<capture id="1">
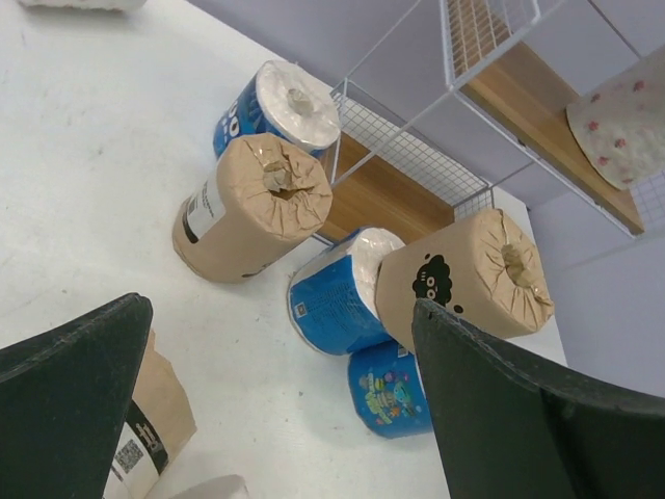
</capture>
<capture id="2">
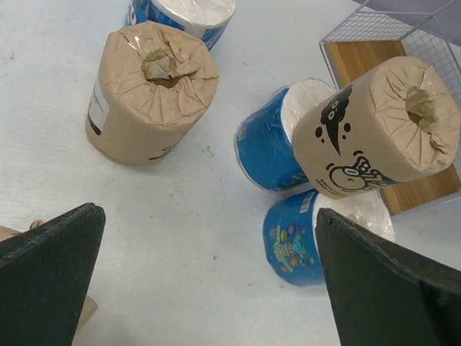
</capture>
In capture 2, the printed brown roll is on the left.
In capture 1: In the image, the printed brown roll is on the right.
